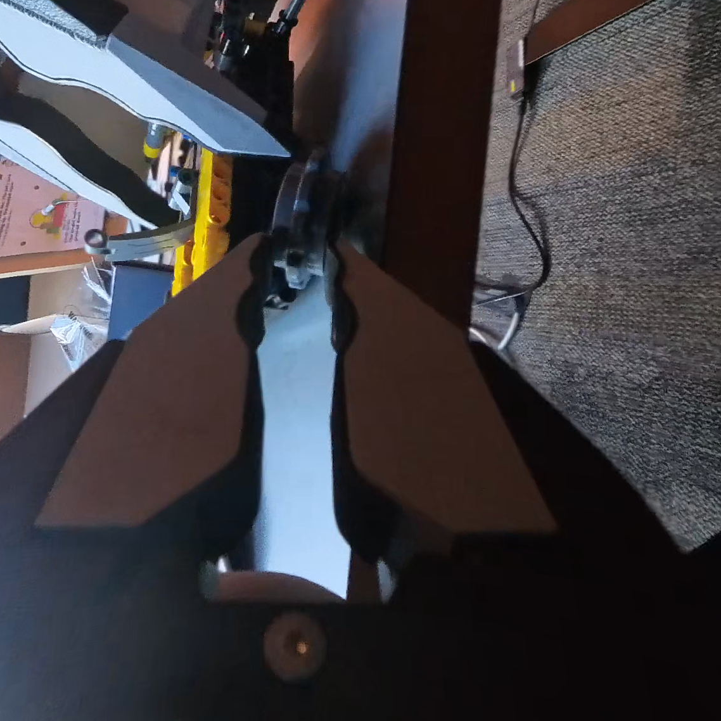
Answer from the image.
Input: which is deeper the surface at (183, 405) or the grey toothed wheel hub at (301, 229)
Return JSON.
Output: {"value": "grey toothed wheel hub at (301, 229)"}
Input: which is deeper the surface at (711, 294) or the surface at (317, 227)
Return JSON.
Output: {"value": "surface at (711, 294)"}
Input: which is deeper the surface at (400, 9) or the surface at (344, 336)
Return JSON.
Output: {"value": "surface at (400, 9)"}
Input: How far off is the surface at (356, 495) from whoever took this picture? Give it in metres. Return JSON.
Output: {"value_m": 0.075}
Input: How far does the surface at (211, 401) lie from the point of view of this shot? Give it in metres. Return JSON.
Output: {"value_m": 0.081}
